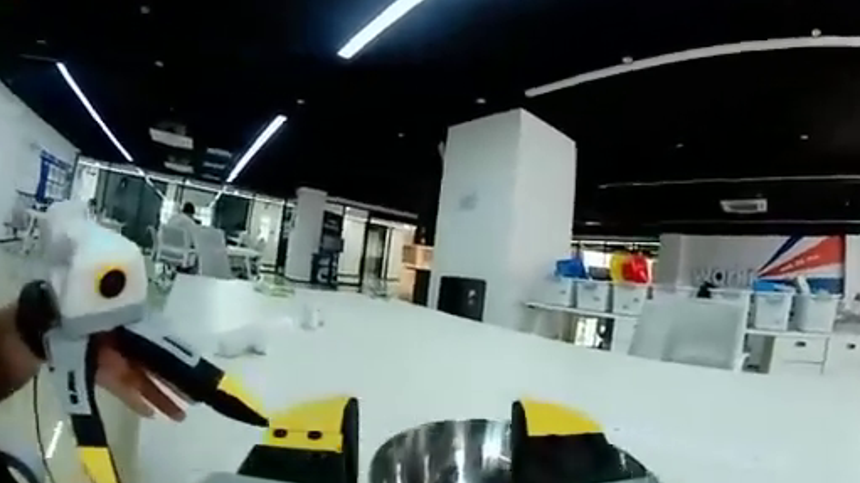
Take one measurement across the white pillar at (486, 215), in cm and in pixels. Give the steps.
Actual span ~ 136.1 cm
Edge pixels: (440, 210), (572, 225)
Span in pixels = sqrt((572 - 440)**2 + (225 - 210)**2) = 133 px
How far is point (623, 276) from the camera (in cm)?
223.0
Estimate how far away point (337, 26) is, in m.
2.438
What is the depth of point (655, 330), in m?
1.202
